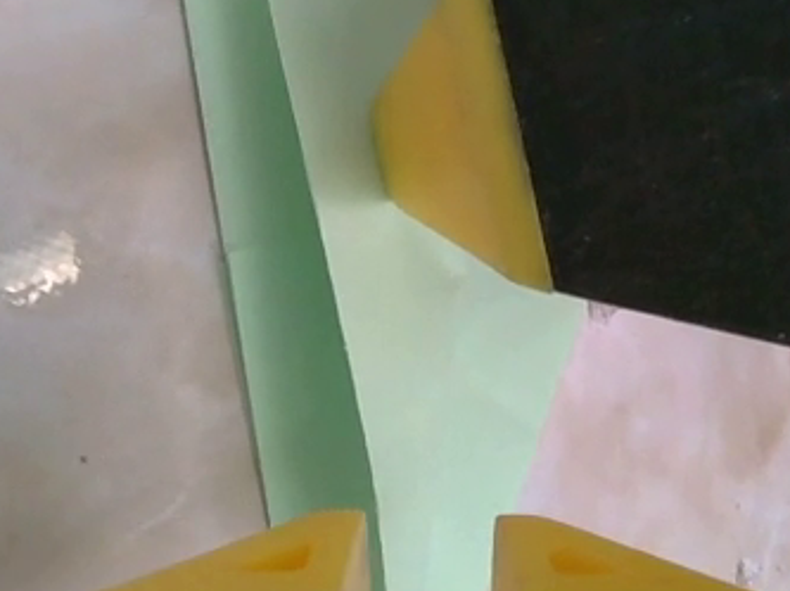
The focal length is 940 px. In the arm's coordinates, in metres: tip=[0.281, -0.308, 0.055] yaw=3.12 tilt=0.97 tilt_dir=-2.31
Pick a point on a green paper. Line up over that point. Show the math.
Green paper: pixel (459, 350)
Going straight down, the gripper lands at: (219, 524)
Gap right in the image ~ 0.042 m
Gap up in the image ~ 0.025 m
Image right, in the arm's axes = (cos(yaw), sin(yaw)) = (cos(3.12), sin(3.12)) = (-1.000, 0.022)
Image up, in the arm's axes = (-sin(yaw), cos(yaw)) = (-0.022, -1.000)
Move = gap right * image right + gap up * image up = 0.042 * (-1.000, 0.022) + 0.025 * (-0.022, -1.000) = (-0.043, -0.024) m
Target = tip + move = (0.281, -0.308) + (-0.043, -0.024) = (0.238, -0.332) m
Length of the move = sqrt((-0.043)**2 + (-0.024)**2) = 0.049 m
Already lined up (within 0.02 m)? 0.049 >= 0.02, so no
